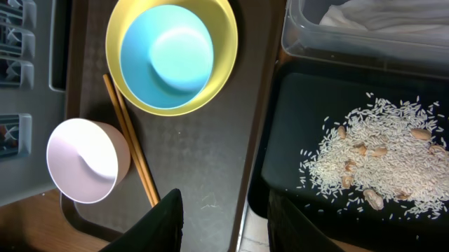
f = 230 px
sensor-to-white napkin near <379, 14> distance: 9.2 inches.
sensor-to-yellow plate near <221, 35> distance: 11.4 inches.
sensor-to-white bowl near <84, 161> distance: 14.3 inches.
sensor-to-brown tray near <203, 161> distance: 12.5 inches.
sensor-to-blue bowl near <168, 52> distance: 12.2 inches.
sensor-to-chopsticks distance: 13.3 inches.
wrist-cam fingertip alignment to the blue bowl near <168, 52>: 2.9 inches left, then 1.3 inches up.
